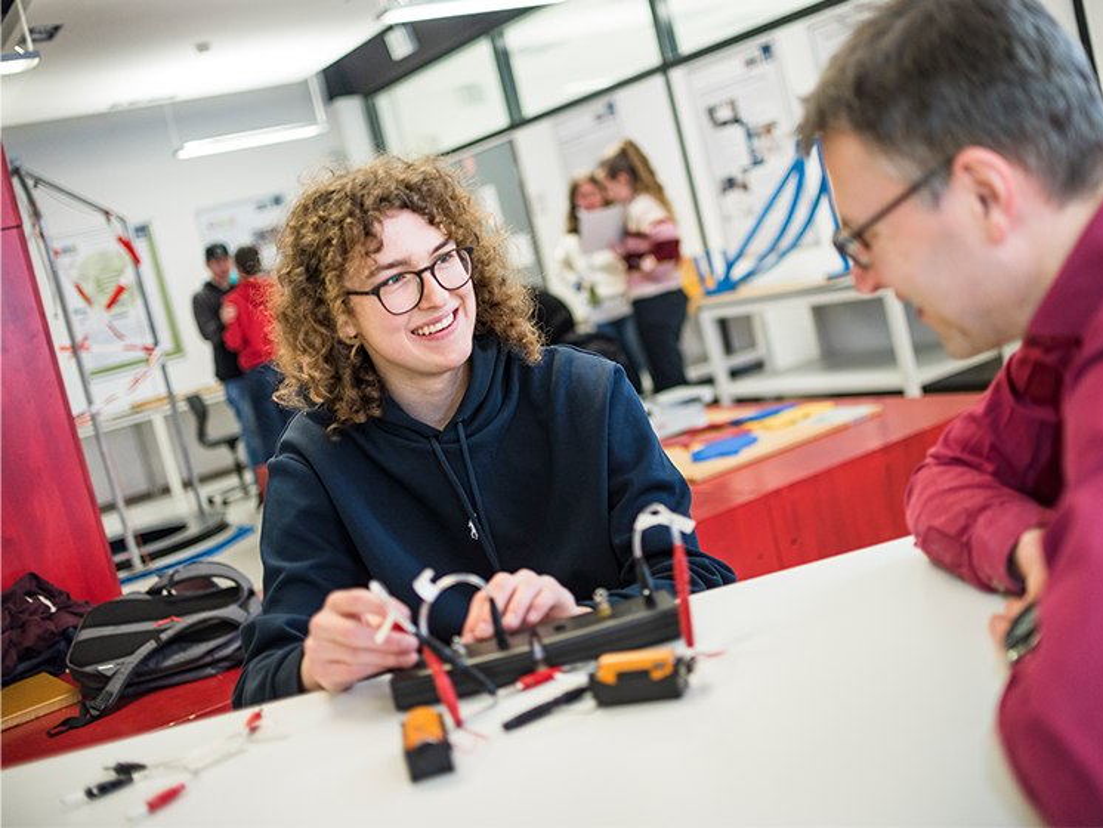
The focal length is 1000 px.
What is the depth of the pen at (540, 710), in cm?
93.4
